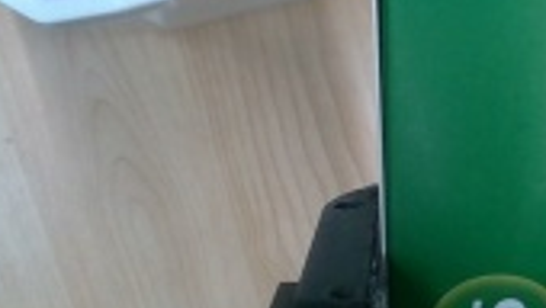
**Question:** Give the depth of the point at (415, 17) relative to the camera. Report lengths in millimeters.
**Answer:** 77mm

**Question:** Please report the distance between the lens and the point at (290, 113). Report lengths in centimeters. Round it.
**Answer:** 36cm

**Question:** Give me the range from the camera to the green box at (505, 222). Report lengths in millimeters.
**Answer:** 78mm

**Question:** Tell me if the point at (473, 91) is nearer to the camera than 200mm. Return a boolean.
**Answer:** true

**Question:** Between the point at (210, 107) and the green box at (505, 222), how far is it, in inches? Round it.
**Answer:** 12in

